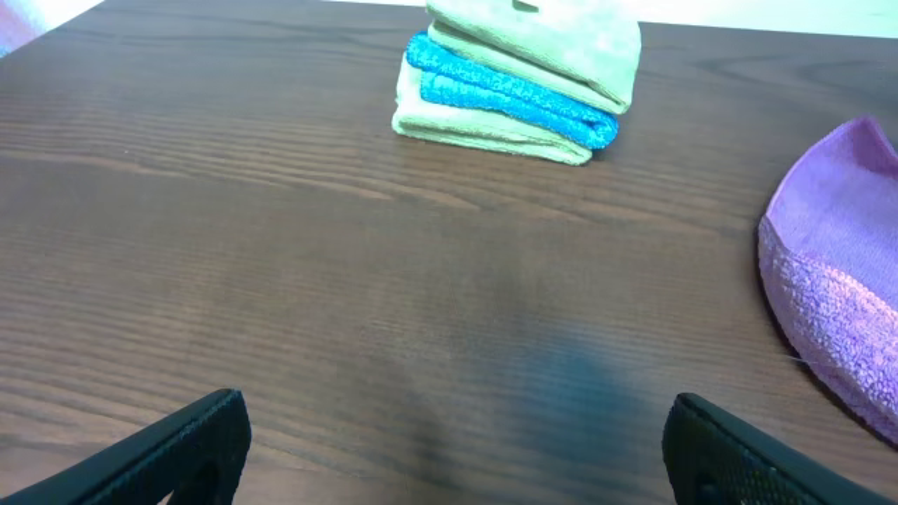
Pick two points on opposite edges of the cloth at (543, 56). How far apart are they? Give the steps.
Actual size ≈ 12.4 cm
Opposite edges: (463, 56), (639, 56)
Apparent size = 639 - 463 = 176 px
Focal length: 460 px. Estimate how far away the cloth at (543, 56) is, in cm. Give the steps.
Distance from the camera = focal length · actual size / apparent size = 460 · 12.4 / 176 = 32.4 cm
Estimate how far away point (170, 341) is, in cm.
24.9
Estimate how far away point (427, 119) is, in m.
0.338
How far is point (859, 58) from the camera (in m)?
0.468
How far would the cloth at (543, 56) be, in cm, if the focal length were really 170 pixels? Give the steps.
Distance from the camera = focal length · actual size / apparent size = 170 · 12.4 / 176 = 12.0 cm
